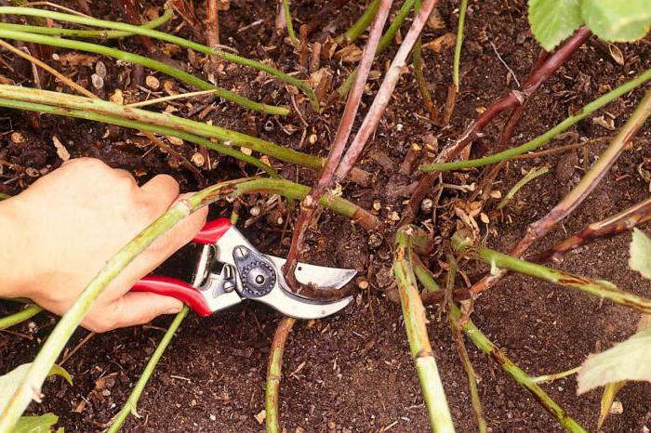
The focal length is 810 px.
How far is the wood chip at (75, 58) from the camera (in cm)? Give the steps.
Edges: (58, 58), (97, 60)
Real size ≈ 2.5 cm
Apparent size = √((97 - 58)² + (60 - 58)²) = 39 px
Depth = focal length · real size / apparent size = 810 · 2.5 / 39 = 51.9 cm
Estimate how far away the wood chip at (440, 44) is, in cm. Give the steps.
Edges: (423, 47), (455, 34)
Real size ≈ 2.3 cm
Apparent size = √((455 - 423)² + (47 - 34)²) = 35 px
Depth = focal length · real size / apparent size = 810 · 2.3 / 35 = 53.2 cm
